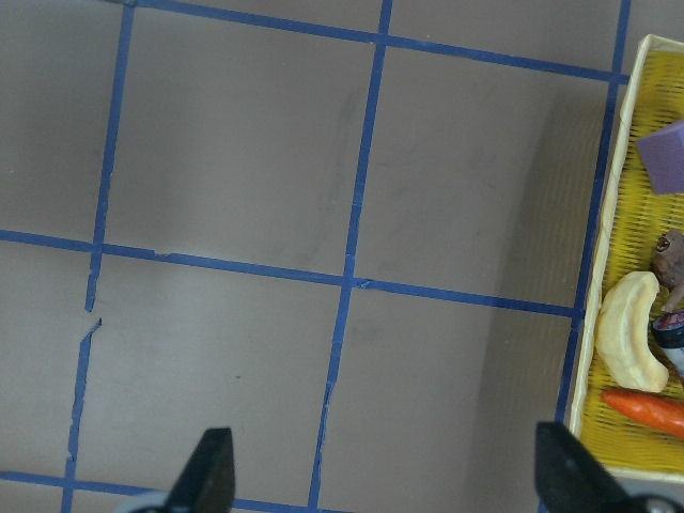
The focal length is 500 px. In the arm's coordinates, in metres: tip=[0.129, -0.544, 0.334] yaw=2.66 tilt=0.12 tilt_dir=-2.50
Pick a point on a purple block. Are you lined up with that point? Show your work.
Purple block: pixel (664, 155)
Where the gripper would land: (342, 320)
Error right in the picture ≈ 0.296 m
Error up in the picture ≈ 0.147 m
Picture right, in the arm's axes = (cos(yaw), sin(yaw)) = (cos(2.66), sin(2.66)) = (-0.886, 0.463)
Picture up, in the arm's axes = (-sin(yaw), cos(yaw)) = (-0.463, -0.886)
Move = error right × picture right + error up × picture up = 0.296 × (-0.886, 0.463) + 0.147 × (-0.463, -0.886) = (-0.330, 0.007) m
Target = tip + move = (0.129, -0.544) + (-0.330, 0.007) = (-0.201, -0.537) m
Length of the move = √((-0.330)² + 0.007²) = 0.330 m
Lined up (within 0.02 m)? 0.330 ≥ 0.02, so no
